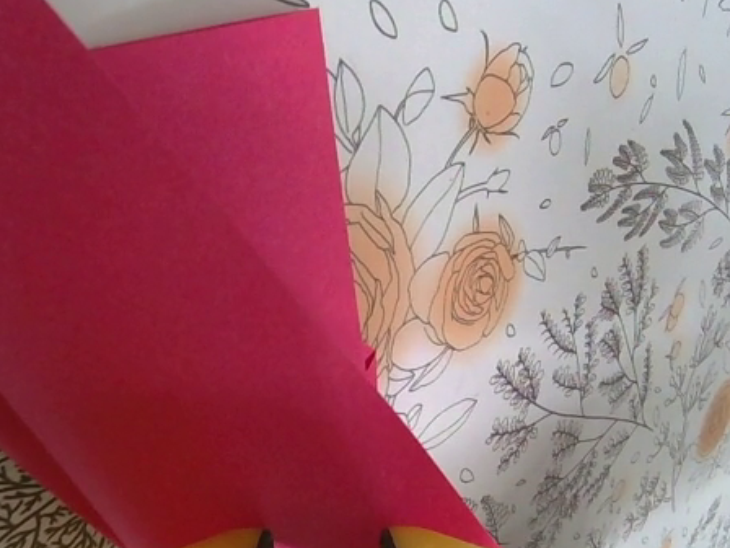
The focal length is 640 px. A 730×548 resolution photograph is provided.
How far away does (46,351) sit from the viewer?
0.207 ft

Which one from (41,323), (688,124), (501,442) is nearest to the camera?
(41,323)

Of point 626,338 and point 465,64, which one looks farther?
point 626,338

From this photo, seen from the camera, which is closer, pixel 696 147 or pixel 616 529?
pixel 696 147

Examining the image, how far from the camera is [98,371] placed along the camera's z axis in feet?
0.22

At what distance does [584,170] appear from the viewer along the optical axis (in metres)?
0.16

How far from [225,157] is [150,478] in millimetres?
41

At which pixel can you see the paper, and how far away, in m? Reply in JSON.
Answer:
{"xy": [116, 287], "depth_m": 0.064}

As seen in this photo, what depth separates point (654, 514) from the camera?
26.9 centimetres

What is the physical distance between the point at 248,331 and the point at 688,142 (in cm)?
17.0

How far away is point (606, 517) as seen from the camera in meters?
0.23

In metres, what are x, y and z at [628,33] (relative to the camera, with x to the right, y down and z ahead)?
(0.061, -0.056, 0.157)

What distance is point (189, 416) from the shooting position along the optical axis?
7.3 cm

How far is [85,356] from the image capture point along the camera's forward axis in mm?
65

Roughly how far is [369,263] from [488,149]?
0.04 metres

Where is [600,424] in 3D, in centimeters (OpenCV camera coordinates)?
(7.5, 4.8, 20.4)

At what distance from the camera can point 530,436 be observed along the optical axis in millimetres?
173

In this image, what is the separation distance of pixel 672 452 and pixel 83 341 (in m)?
0.26
